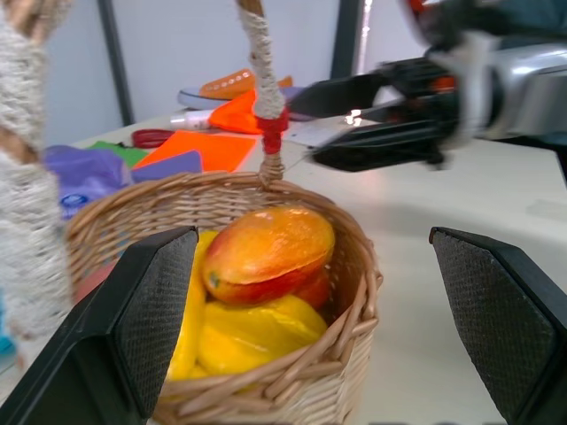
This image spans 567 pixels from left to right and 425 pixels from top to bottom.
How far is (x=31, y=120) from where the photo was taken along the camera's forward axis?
9.4 cm

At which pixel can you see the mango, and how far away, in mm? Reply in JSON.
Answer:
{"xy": [270, 251], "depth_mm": 209}

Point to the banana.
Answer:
(189, 322)

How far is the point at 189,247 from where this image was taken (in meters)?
0.097

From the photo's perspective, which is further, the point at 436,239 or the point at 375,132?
the point at 375,132

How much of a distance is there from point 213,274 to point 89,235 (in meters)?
0.093

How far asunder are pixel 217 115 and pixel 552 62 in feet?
1.909

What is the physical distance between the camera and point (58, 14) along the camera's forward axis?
0.302 ft

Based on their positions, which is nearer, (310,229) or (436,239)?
(436,239)

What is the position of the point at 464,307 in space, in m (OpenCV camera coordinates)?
(0.045, 0.023, 0.086)

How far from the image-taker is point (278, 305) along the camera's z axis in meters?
0.206

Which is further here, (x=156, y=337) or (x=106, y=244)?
(x=106, y=244)

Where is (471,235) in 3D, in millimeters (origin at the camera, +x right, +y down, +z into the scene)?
(48, 5, 89)

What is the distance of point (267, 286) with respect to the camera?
7.94 inches

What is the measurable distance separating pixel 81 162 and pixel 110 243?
0.176m

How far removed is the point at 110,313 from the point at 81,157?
0.375m

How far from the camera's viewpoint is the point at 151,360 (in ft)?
0.230

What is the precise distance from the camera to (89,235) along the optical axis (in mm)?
229

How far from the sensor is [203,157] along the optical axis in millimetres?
562
